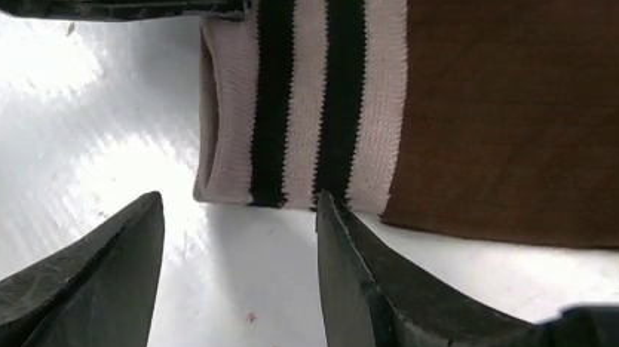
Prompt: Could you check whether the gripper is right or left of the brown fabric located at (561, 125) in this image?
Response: Left.

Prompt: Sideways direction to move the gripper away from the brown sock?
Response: Left.

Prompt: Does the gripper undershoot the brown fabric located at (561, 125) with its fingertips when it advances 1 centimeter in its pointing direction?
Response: Yes.

